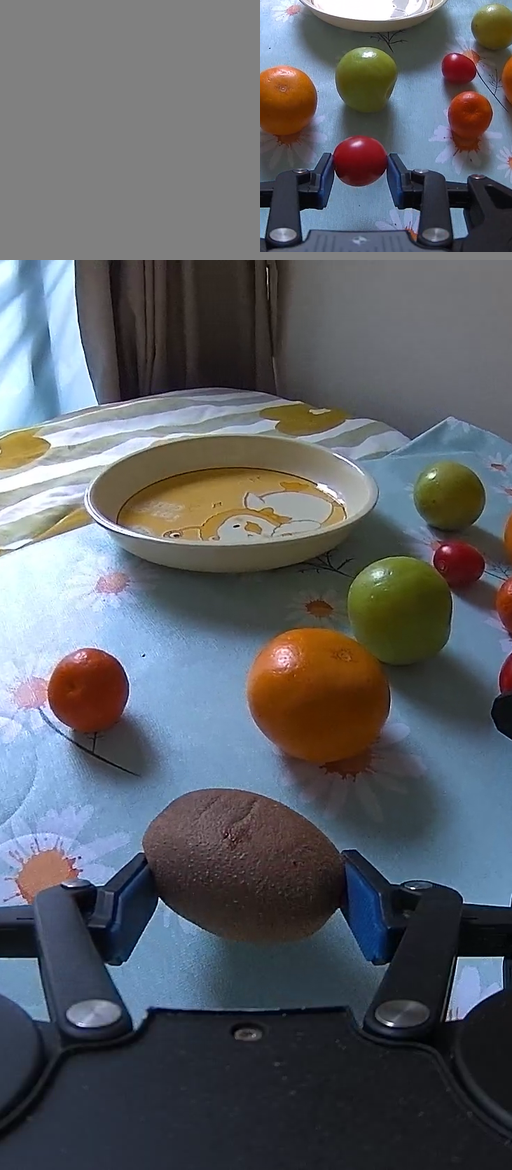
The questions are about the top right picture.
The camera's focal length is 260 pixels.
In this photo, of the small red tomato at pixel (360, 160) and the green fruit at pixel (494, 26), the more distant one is the green fruit.
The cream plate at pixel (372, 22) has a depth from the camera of 25 centimetres.
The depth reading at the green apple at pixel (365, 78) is 20 centimetres.
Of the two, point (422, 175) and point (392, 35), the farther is point (392, 35).
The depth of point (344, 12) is 29 centimetres.
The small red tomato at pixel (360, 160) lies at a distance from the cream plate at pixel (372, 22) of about 16 centimetres.
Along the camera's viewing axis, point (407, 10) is 30 centimetres out.
